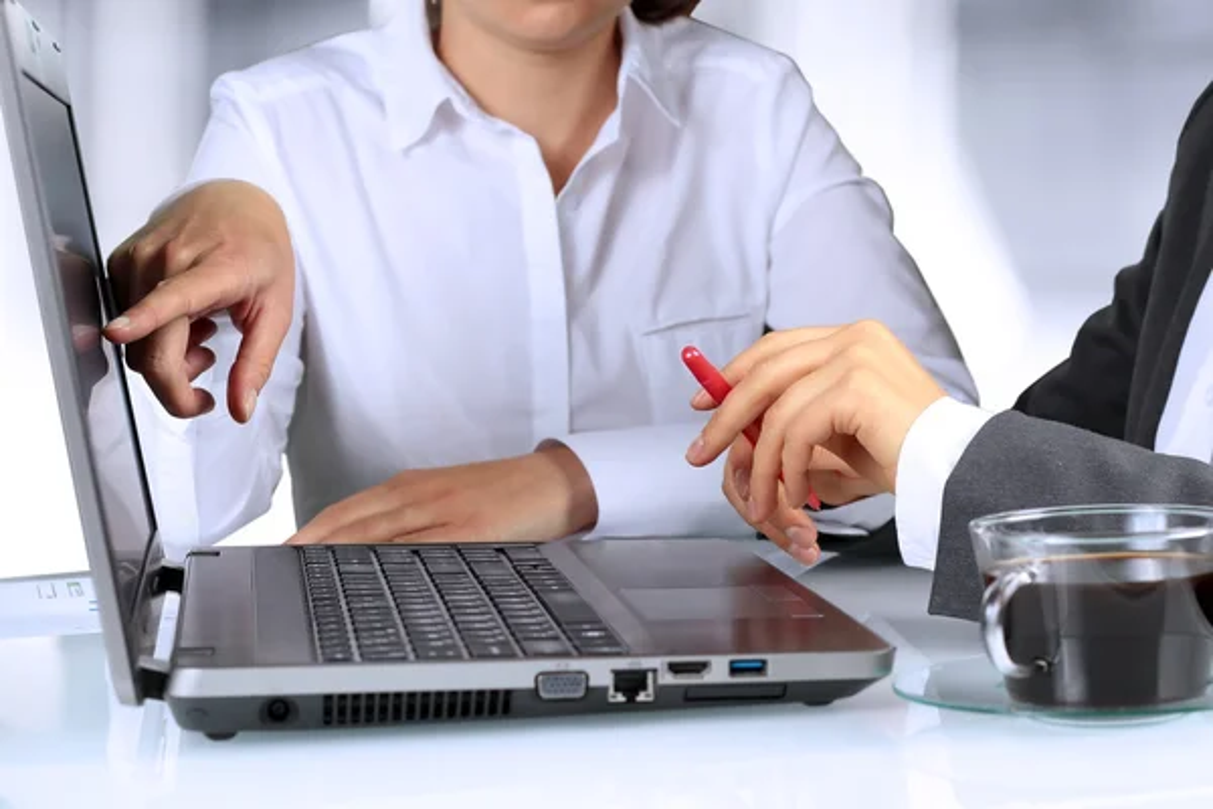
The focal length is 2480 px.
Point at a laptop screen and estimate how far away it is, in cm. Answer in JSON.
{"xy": [87, 338], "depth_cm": 91.3}
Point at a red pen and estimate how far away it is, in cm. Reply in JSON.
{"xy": [720, 393], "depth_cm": 104.7}
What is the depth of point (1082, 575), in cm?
79.6
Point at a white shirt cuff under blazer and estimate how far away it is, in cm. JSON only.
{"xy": [930, 474], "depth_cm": 94.2}
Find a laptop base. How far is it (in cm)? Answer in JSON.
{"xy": [484, 708], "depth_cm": 81.1}
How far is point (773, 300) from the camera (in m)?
1.541
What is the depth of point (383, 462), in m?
1.492
